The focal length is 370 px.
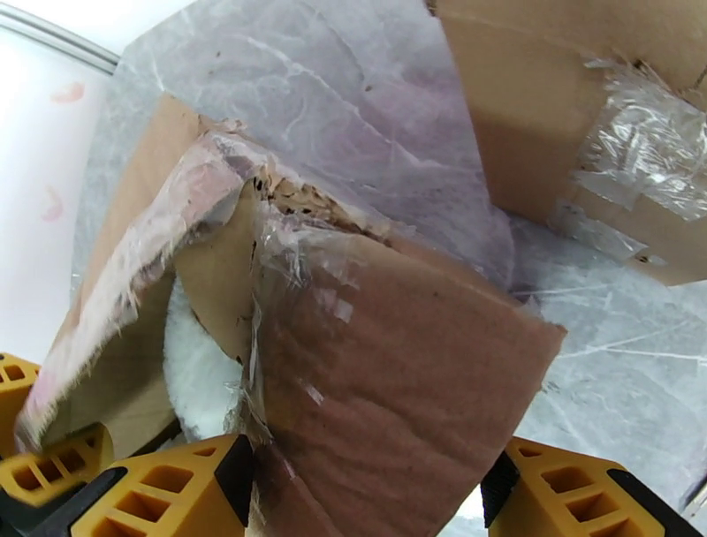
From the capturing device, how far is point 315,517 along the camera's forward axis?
65 millimetres

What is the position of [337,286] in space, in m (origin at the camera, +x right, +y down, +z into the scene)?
(-0.005, 0.003, 0.070)

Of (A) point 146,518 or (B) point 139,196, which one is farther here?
(B) point 139,196

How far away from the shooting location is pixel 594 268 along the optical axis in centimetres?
18.8

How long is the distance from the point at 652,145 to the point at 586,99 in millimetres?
21

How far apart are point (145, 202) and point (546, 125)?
109 millimetres

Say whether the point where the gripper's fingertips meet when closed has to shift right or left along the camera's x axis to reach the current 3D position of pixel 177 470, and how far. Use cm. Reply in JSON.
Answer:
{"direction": "left", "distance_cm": 4.5}

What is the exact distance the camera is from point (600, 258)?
18.7cm

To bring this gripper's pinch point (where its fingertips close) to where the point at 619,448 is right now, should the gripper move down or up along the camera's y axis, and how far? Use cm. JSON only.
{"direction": "down", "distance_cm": 6.3}

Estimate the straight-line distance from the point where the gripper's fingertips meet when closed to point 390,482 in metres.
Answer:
0.03

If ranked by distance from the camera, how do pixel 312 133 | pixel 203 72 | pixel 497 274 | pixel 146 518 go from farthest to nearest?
pixel 203 72 > pixel 312 133 > pixel 497 274 > pixel 146 518

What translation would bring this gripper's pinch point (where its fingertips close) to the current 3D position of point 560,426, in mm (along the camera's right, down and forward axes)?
(116, 45, 96)

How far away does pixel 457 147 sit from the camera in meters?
0.23

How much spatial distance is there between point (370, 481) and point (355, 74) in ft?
0.89

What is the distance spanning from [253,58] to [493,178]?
0.879 ft

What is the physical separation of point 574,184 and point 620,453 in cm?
17.7

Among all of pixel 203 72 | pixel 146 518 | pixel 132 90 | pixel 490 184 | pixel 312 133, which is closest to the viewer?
pixel 146 518

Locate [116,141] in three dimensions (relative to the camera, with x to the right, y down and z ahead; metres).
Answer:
(-0.332, -0.170, 0.387)

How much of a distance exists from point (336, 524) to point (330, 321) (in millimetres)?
44

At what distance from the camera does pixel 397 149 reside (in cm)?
24.0

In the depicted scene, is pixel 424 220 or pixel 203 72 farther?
pixel 203 72

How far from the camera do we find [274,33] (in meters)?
0.29

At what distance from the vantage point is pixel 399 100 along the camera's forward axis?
243 mm

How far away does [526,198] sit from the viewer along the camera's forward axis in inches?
6.56

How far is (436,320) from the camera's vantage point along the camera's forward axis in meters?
0.06

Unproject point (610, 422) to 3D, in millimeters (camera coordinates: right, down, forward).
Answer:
(149, 93, 174)

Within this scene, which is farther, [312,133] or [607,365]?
[312,133]
